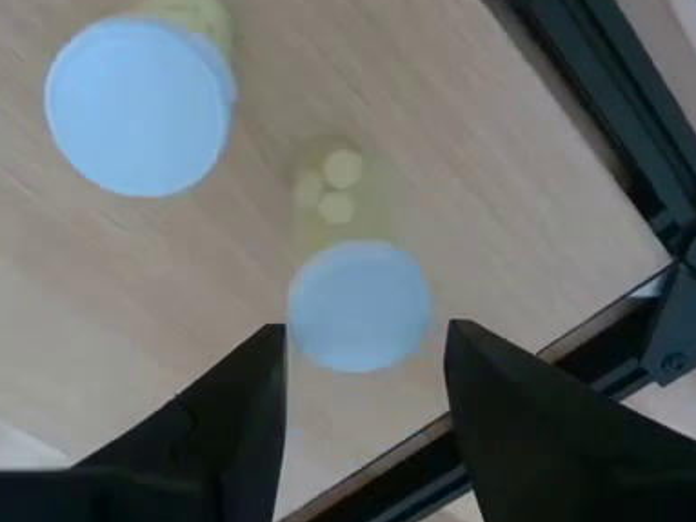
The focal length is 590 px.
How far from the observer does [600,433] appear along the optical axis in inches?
2.61

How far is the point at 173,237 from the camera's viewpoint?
0.529ft

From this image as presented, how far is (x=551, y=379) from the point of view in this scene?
0.08 meters

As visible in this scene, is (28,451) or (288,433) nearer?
(288,433)

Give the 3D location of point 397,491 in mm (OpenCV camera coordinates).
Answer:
(23, 110, 285)

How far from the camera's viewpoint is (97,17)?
12.7 cm

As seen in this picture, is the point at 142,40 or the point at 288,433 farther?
the point at 288,433

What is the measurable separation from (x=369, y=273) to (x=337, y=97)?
6.1 cm

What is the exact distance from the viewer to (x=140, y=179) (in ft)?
0.28

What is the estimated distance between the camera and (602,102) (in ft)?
0.59

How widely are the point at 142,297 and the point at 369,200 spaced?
7.3cm

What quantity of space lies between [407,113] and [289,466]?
14.2 cm

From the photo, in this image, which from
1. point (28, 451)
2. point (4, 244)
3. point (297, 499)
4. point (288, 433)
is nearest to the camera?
point (4, 244)

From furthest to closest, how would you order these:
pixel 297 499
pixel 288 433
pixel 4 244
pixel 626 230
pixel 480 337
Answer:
1. pixel 297 499
2. pixel 288 433
3. pixel 626 230
4. pixel 4 244
5. pixel 480 337

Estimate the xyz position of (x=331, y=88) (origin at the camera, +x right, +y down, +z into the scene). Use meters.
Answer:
(-0.004, -0.042, 0.143)

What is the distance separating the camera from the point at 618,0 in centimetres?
17.2

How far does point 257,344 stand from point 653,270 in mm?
142

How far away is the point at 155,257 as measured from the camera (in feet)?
0.54

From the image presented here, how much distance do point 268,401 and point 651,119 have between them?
161 mm

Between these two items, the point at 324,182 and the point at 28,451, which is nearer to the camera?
the point at 324,182

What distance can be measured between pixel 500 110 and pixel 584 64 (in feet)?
0.13

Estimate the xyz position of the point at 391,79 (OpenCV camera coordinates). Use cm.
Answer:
(1.0, -4.4, 14.3)

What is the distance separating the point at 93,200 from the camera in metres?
0.15
